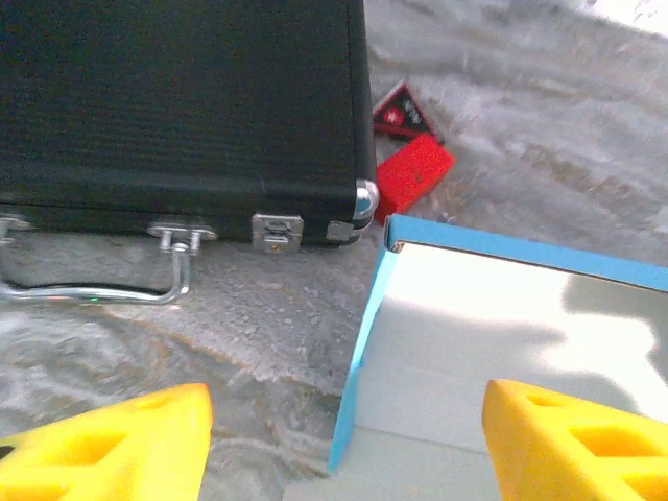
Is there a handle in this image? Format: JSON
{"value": true}

